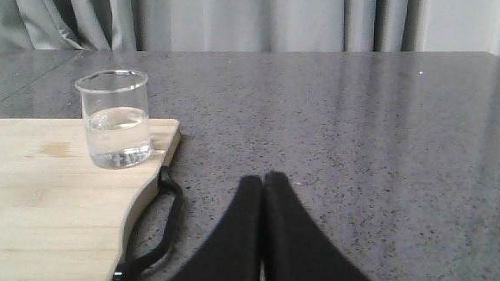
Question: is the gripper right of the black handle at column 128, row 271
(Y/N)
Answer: Y

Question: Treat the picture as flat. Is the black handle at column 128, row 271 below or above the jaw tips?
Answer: below

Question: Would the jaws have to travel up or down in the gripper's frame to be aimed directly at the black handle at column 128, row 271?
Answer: down

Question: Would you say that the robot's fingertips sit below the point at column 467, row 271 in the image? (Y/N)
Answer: N

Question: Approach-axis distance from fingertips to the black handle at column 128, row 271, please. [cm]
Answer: 7.3

